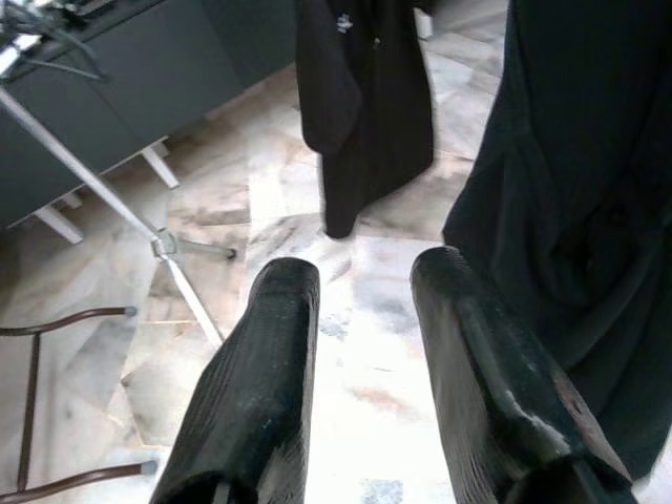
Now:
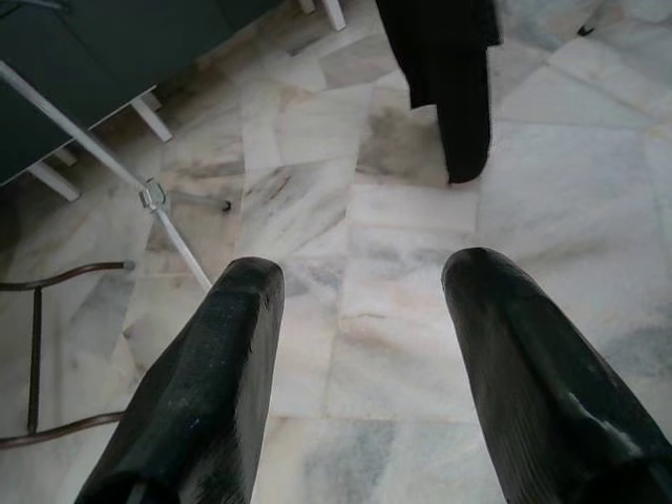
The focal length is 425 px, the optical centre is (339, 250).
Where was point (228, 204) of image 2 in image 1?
[233, 252]
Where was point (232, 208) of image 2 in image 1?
[237, 256]
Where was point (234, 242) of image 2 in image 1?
[239, 289]
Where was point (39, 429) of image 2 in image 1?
[28, 486]
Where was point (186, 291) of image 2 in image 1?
[188, 339]
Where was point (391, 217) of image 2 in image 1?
[396, 270]
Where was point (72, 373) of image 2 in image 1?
[66, 423]
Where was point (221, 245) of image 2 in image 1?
[225, 293]
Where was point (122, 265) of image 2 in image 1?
[123, 310]
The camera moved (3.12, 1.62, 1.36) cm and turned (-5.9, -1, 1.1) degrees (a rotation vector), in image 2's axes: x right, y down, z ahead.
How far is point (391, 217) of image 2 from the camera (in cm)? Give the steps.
In image 1: (396, 270)
Lens distortion: small
Corrected for the turn = (396, 270) rotated by (5.9, 1, -1.1) degrees = (404, 225)
Disparity in x = 404 - 391 = 13 px
Pixels from centre = 404 - 339 = 65 px
Depth = (focal length * move right - pixels from centre * move ahead) / disparity = (425 * 3.12 - 65 * 1.36) / 13 = (1326 - 88.4) / 13 = 1237.6 / 13 = 95.2 cm
